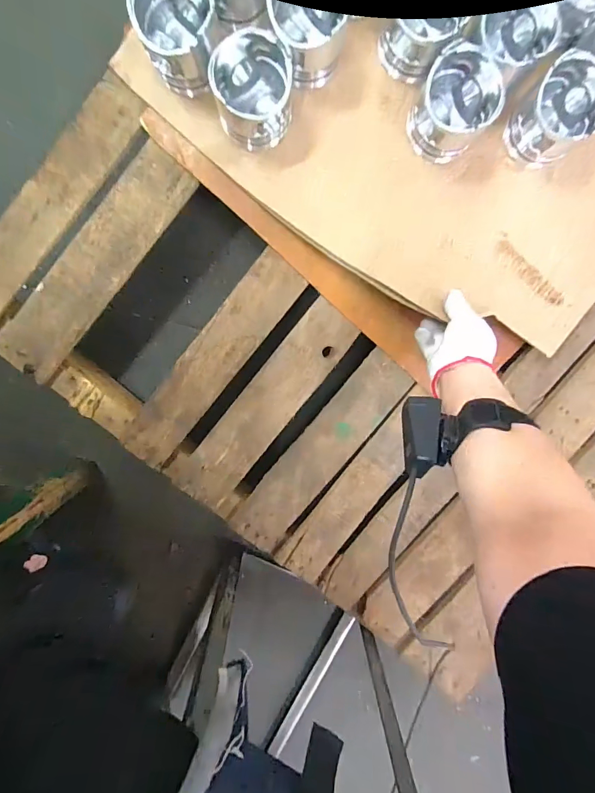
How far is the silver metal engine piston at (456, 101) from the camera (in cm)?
48.3
